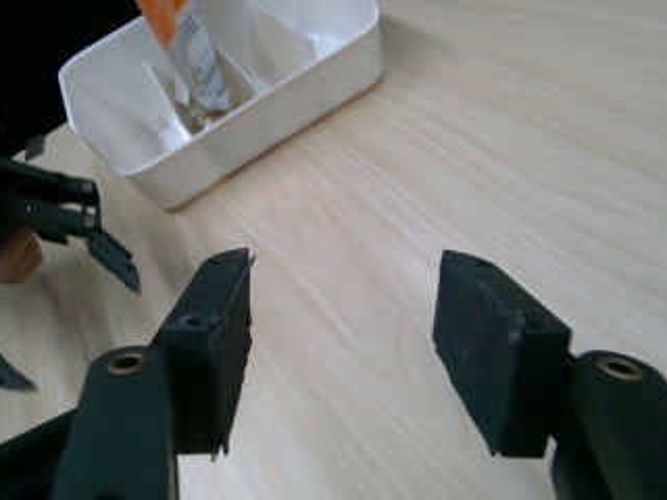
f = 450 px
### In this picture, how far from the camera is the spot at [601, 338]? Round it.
Maybe 21cm.

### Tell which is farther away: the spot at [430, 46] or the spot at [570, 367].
Farther: the spot at [430, 46]

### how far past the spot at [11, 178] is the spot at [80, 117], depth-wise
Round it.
About 8cm.

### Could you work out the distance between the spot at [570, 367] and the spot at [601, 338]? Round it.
I'd say 16cm.

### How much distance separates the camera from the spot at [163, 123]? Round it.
I'd say 42cm.

